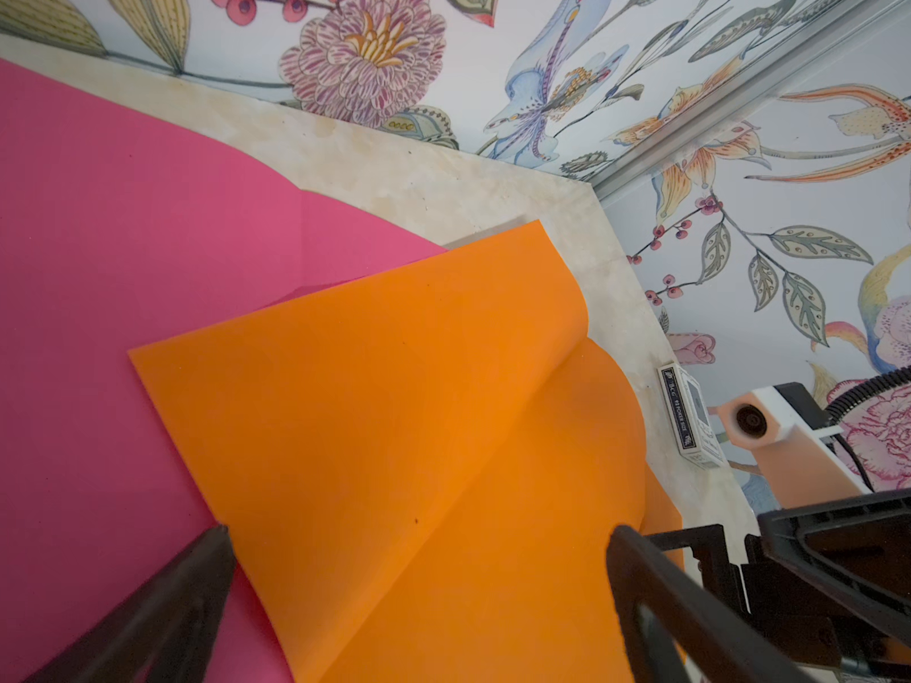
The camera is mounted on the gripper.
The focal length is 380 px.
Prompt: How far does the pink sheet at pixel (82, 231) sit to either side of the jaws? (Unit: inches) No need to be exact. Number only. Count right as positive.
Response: -4

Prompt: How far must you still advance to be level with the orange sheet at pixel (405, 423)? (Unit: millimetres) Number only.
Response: 60

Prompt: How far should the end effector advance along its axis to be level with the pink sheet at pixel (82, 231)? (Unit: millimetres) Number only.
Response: 47

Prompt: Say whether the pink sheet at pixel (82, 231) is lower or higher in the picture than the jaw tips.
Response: higher

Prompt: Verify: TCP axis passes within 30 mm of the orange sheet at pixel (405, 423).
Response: yep

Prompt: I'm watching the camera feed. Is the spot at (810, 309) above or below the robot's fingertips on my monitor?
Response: above

